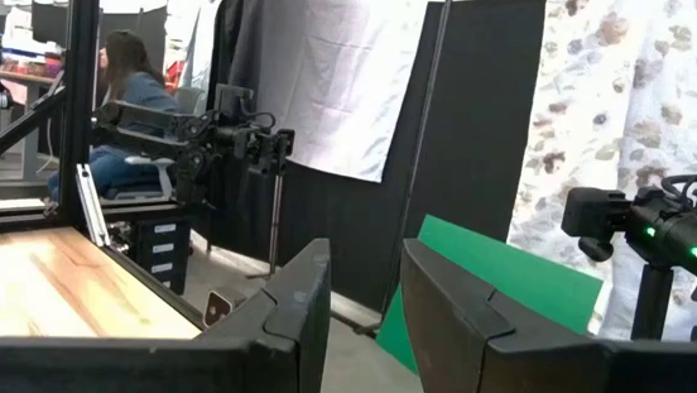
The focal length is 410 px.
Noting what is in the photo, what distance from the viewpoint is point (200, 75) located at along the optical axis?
274.8 cm

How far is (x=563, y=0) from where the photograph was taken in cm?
178.3

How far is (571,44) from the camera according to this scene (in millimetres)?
1754

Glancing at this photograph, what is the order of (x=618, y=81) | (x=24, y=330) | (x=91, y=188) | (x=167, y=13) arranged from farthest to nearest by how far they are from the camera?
(x=167, y=13) > (x=618, y=81) > (x=91, y=188) > (x=24, y=330)

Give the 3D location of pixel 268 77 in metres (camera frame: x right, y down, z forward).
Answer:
(-0.505, -0.747, 2.538)

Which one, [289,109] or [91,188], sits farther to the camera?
[289,109]

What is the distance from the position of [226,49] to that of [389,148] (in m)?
1.252

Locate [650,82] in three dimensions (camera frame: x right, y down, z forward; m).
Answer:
(1.132, -0.426, 1.555)

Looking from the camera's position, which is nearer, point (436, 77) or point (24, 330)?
point (24, 330)

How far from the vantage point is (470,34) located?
6.732 feet

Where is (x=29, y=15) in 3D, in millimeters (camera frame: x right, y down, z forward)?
(-2431, -1378, 2965)

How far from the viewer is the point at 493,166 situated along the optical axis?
6.413 ft

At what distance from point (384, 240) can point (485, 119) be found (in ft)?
2.780

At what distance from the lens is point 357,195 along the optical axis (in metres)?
2.405

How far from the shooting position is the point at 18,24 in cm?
298.9

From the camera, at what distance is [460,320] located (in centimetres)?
7.0

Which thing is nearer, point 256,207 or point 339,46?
point 339,46

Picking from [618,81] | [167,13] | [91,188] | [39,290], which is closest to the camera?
[39,290]

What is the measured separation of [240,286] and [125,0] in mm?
2606

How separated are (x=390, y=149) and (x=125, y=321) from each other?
1939 mm

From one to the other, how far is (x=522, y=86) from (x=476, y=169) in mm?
428

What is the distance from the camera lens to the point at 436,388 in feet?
0.268

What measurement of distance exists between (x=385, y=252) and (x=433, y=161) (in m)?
0.582
